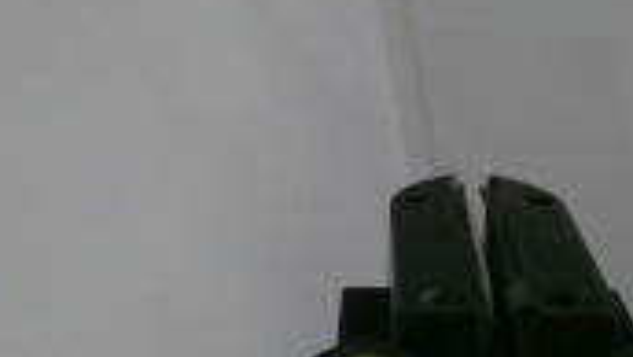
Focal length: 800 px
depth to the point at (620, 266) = 17 cm
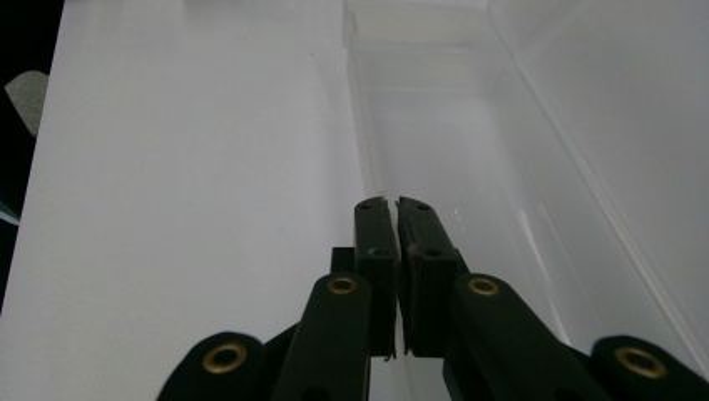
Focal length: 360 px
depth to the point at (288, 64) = 21 cm
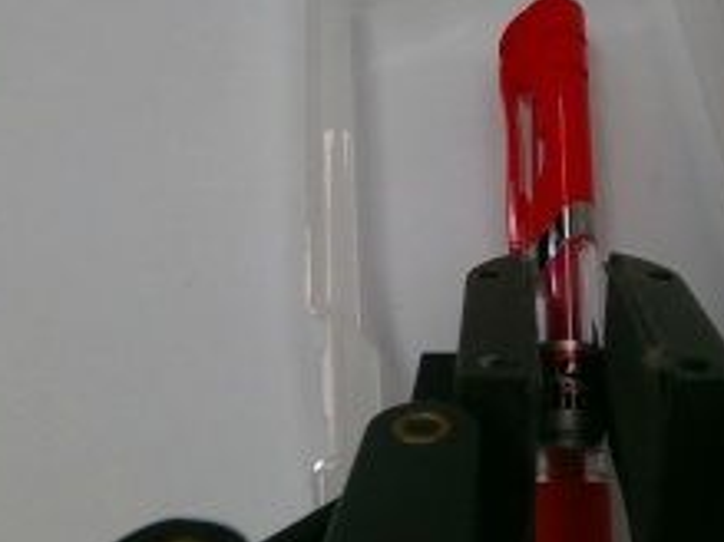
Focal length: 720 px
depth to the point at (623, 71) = 13 cm
